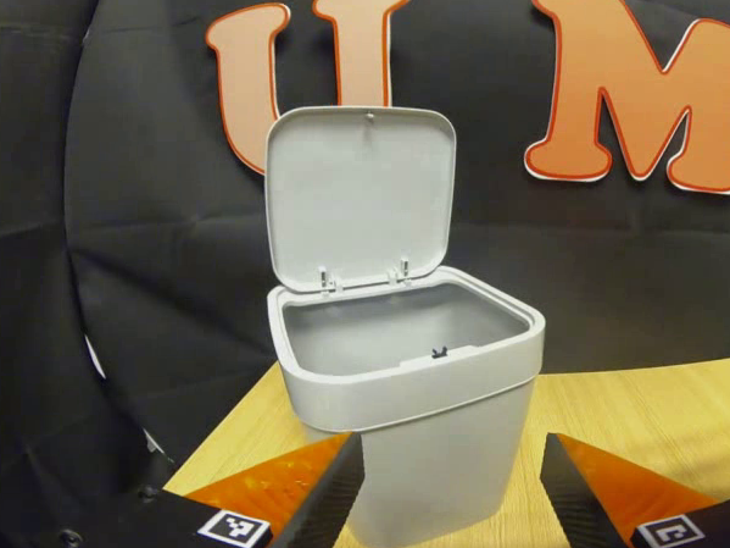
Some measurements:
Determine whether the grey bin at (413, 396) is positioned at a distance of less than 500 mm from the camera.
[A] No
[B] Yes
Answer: B
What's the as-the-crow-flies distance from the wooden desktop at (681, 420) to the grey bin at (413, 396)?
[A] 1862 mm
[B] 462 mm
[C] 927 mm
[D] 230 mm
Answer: B
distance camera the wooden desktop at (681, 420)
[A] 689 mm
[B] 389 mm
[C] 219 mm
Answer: B
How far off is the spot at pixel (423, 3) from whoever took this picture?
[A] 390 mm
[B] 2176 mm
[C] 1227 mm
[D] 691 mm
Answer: A
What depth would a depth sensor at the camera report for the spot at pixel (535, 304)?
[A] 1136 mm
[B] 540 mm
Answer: B
